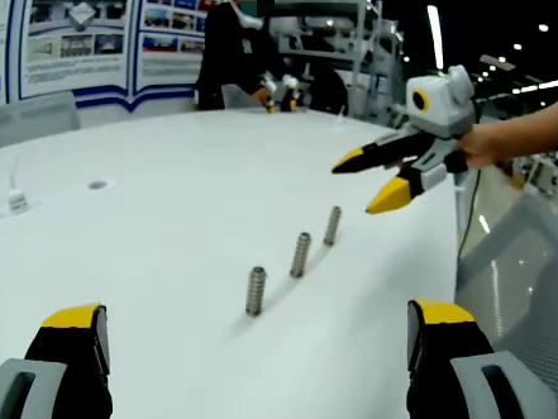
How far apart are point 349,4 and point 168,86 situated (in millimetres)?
1884

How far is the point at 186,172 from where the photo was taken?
0.542 meters

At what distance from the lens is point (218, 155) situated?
674mm

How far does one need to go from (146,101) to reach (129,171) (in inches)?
77.34

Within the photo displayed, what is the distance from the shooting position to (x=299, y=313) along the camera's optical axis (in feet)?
0.870

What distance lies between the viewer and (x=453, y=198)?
2.031ft

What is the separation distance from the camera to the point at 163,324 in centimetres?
22.2

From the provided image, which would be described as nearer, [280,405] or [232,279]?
[280,405]

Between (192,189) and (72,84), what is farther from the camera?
(72,84)

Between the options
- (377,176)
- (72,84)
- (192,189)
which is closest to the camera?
(192,189)

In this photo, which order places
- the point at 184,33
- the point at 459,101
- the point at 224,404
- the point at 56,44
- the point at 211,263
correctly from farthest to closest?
the point at 184,33
the point at 56,44
the point at 211,263
the point at 459,101
the point at 224,404

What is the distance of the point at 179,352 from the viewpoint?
20.0 centimetres

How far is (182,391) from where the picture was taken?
16.7cm

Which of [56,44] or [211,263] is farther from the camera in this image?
[56,44]

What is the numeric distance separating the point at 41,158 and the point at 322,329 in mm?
762

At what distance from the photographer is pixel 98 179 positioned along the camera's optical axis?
0.452m

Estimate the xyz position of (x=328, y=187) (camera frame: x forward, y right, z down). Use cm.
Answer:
(56.5, 10.6, -4.5)

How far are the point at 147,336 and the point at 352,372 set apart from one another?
7.37 inches

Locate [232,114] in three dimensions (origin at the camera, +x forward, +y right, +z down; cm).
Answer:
(125.6, -22.9, -47.0)

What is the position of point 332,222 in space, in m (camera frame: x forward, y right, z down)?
(0.364, 0.073, 0.018)

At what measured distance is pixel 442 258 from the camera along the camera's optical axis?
0.371 m

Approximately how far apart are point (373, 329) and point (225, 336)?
0.491 feet

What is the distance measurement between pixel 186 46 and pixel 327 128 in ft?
6.071
